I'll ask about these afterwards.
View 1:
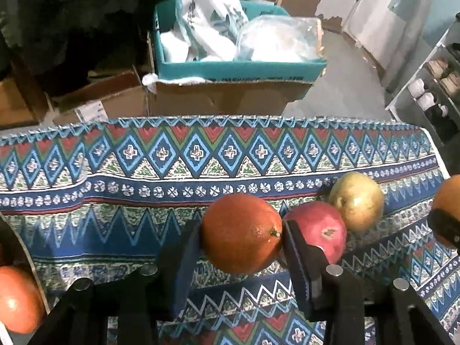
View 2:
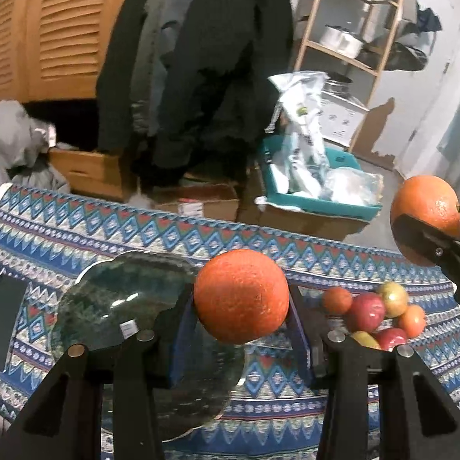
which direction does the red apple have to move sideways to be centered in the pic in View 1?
left

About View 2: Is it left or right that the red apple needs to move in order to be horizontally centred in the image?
left

